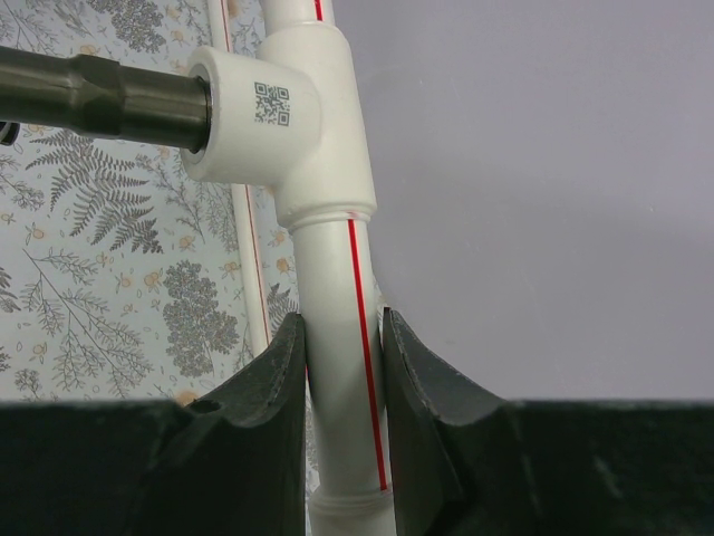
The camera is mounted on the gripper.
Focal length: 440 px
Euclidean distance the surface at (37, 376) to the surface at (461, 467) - 0.452m.
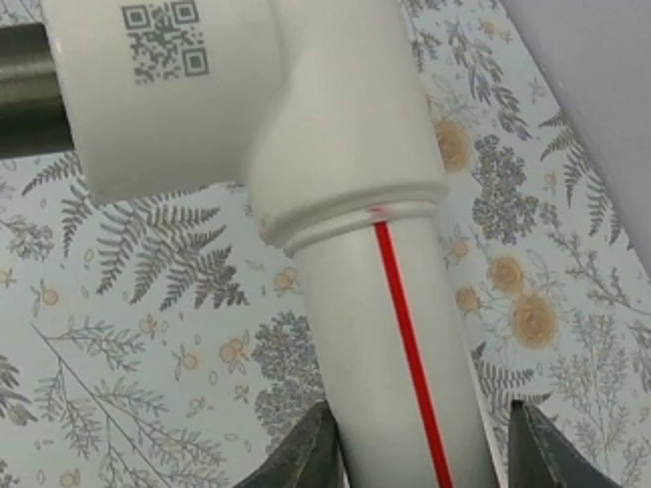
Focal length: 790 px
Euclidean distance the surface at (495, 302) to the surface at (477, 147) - 0.119m.
